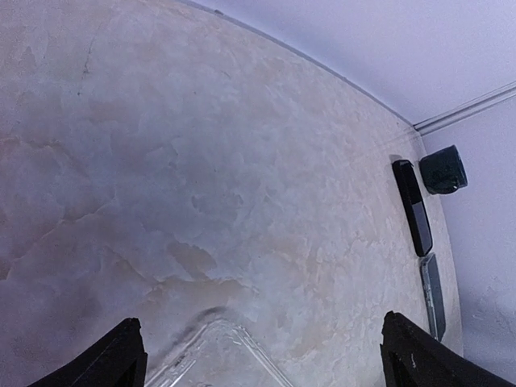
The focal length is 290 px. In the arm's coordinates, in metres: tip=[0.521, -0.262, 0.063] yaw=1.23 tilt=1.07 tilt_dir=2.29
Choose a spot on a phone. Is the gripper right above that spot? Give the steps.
Phone: pixel (401, 167)
Going straight down, the gripper lands at: (193, 327)
Error right in the picture ≈ 0.319 m
Error up in the picture ≈ 0.198 m
Picture right, in the arm's axes = (cos(yaw), sin(yaw)) = (cos(1.23), sin(1.23)) = (0.334, 0.942)
Picture up, in the arm's axes = (-sin(yaw), cos(yaw)) = (-0.942, 0.334)
Move = error right × picture right + error up × picture up = 0.319 × (0.334, 0.942) + 0.198 × (-0.942, 0.334) = (-0.080, 0.367) m
Goal = tip + move = (0.521, -0.262) + (-0.080, 0.367) = (0.441, 0.105) m
Distance to move = √((-0.080)² + 0.367²) = 0.376 m
Lined up (within 0.02 m)? 0.376 ≥ 0.02, so no
